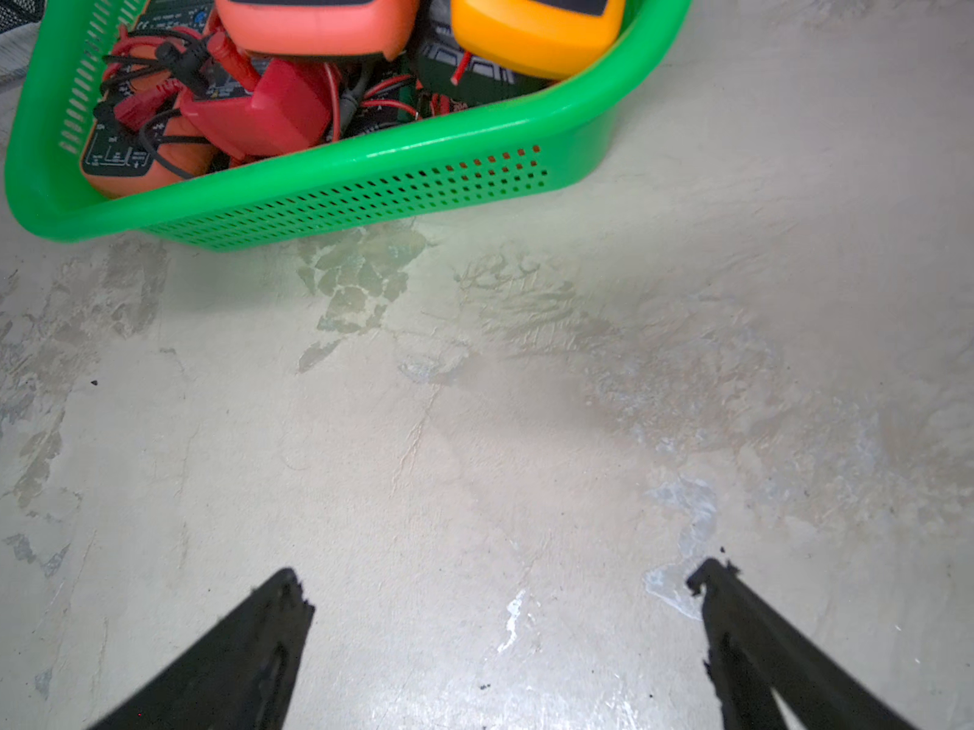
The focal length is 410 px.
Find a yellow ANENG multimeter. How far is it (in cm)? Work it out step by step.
Position in the image: (546, 39)
Endpoints: (455, 39), (615, 39)
Size in pixels = 615 - 455 = 160 px
Physical size ≈ 6.1 cm
Distance from the camera = focal length * physical size / size in pixels = 410 * 6.1 / 160 = 15.6 cm
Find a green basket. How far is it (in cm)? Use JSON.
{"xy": [343, 176], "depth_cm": 17.5}
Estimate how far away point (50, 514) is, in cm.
31.1
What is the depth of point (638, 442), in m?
0.21
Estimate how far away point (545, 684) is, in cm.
19.8
